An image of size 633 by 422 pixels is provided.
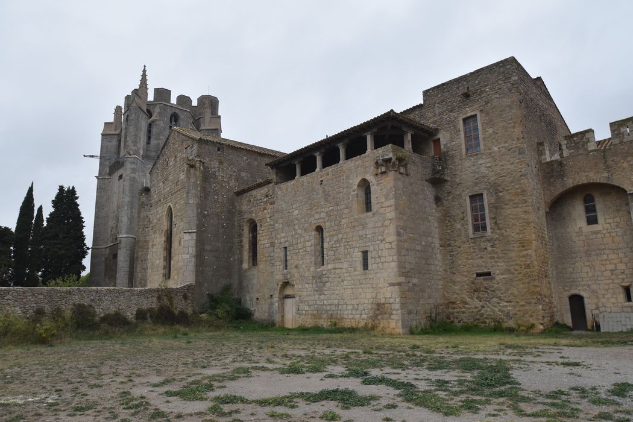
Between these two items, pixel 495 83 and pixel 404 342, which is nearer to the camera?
pixel 404 342

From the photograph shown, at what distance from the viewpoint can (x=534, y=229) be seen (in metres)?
16.2

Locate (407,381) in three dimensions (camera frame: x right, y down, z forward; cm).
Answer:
(141, 266, 712)

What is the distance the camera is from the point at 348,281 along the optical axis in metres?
18.0

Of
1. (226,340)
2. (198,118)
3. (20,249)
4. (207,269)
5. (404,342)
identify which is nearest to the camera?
(404,342)

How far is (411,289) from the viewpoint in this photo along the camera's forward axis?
16609 mm

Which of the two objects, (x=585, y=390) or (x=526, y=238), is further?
(x=526, y=238)

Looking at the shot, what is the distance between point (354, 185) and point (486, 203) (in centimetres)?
506

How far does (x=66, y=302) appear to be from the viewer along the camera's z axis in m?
17.9

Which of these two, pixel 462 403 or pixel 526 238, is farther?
pixel 526 238

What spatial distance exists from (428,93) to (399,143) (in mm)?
2463

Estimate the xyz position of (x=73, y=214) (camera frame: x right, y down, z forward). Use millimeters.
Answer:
(-20334, 277, 38312)

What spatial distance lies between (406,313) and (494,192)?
18.7ft

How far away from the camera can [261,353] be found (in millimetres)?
11672

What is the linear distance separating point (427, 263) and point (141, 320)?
40.4 feet

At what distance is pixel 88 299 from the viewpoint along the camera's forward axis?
18.4 m

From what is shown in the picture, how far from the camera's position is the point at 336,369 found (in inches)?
345

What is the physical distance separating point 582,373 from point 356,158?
12.3m

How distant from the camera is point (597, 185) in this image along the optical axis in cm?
1681

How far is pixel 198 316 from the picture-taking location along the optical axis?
2184 centimetres

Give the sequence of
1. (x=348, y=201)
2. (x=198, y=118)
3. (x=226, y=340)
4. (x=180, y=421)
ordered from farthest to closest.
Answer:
(x=198, y=118) → (x=348, y=201) → (x=226, y=340) → (x=180, y=421)

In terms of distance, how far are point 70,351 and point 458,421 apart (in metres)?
11.4

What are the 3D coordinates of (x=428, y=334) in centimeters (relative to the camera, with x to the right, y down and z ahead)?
(395, 433, 1609)
